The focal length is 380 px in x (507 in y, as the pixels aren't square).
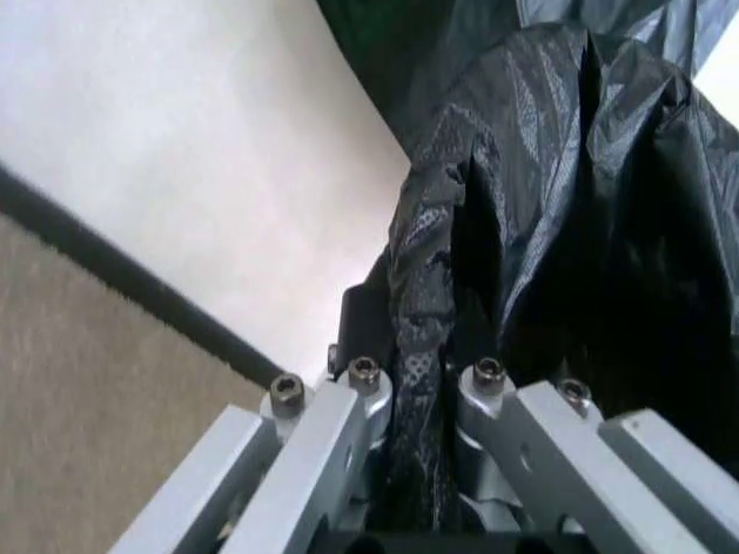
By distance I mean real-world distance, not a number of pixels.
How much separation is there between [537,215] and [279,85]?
0.936 ft

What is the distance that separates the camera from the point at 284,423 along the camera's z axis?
8.6cm

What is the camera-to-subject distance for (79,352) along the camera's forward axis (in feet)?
1.465

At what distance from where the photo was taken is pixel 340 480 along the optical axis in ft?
0.245

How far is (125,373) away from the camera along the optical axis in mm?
486

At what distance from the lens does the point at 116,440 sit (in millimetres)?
456

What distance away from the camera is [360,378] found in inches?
3.53

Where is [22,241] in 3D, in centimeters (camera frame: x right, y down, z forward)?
(-40.2, -3.1, 43.0)

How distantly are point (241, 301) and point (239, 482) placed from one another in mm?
495

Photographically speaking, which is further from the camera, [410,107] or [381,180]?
[381,180]

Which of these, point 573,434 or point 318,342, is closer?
point 573,434

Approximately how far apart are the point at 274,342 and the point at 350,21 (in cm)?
43.0

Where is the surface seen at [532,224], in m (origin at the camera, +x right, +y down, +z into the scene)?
(0.057, -0.014, 0.133)

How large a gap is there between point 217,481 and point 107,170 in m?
0.432

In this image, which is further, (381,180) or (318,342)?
(318,342)

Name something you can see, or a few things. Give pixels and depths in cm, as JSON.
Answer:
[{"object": "bag", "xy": [561, 207], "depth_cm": 13.9}]

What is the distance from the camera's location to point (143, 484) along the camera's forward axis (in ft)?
1.537

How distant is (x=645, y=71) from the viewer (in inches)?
5.50
